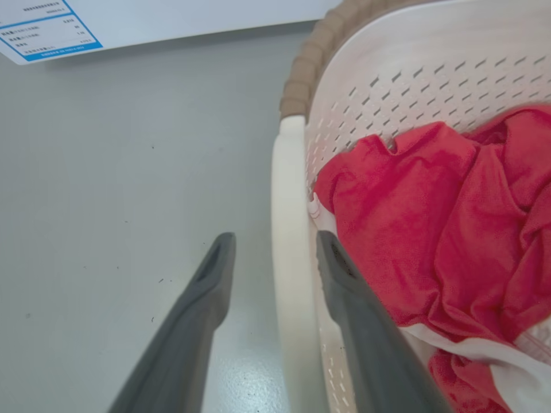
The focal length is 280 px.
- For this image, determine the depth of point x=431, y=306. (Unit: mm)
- Point x=431, y=306 lies at roughly 166 millimeters from the camera.
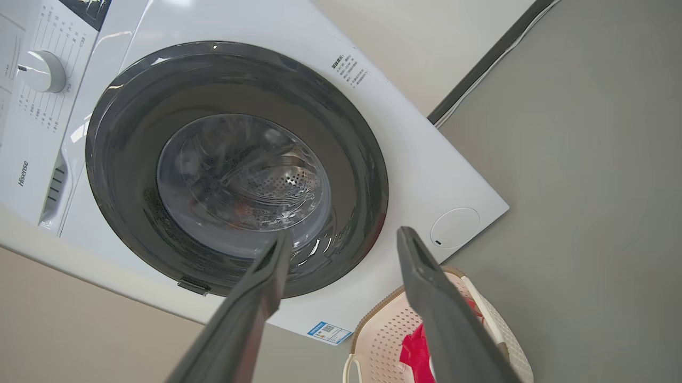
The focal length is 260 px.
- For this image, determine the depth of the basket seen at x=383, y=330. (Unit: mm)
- The basket seen at x=383, y=330 lies at roughly 582 millimeters from the camera.
